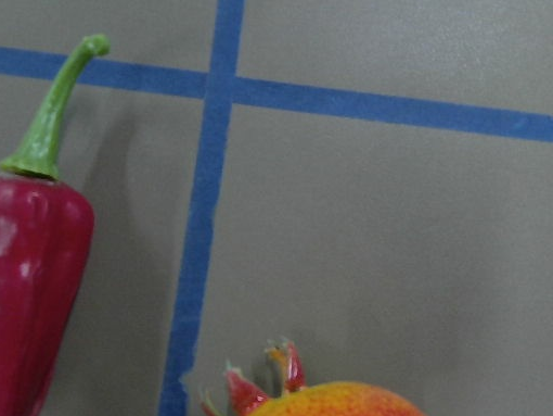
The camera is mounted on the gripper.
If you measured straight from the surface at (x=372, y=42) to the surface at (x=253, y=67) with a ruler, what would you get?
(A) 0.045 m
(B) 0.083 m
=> A
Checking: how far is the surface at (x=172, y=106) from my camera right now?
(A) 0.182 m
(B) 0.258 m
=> A
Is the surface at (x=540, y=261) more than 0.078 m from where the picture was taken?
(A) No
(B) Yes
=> B
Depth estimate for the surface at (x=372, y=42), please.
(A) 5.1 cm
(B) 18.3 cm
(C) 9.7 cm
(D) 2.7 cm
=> B
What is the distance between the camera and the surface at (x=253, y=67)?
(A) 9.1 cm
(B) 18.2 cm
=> B
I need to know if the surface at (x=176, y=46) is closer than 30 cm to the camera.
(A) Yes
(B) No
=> A
